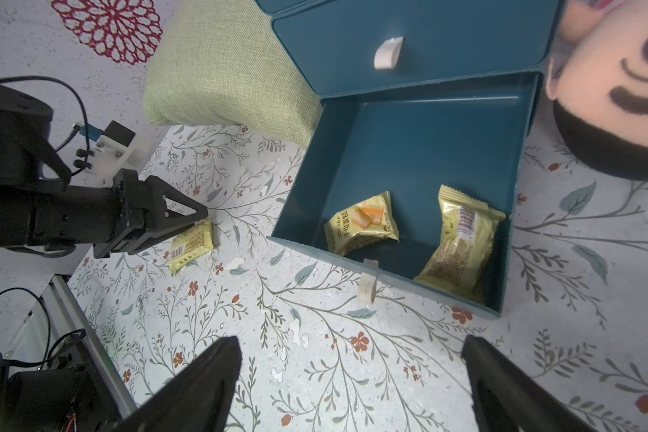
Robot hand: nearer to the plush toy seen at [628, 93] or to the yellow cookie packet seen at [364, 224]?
yellow cookie packet
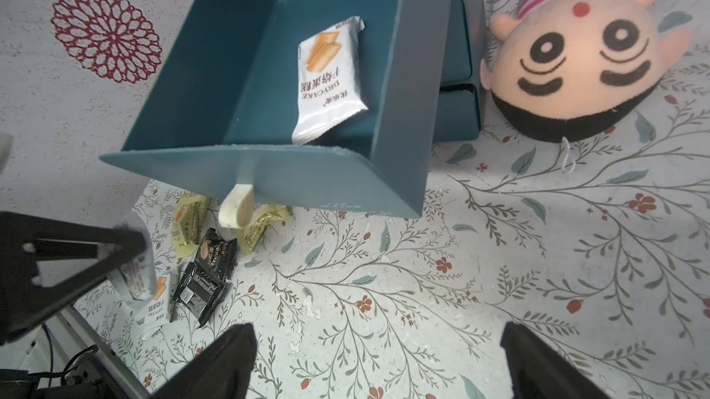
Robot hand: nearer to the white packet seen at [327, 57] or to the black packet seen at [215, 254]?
white packet
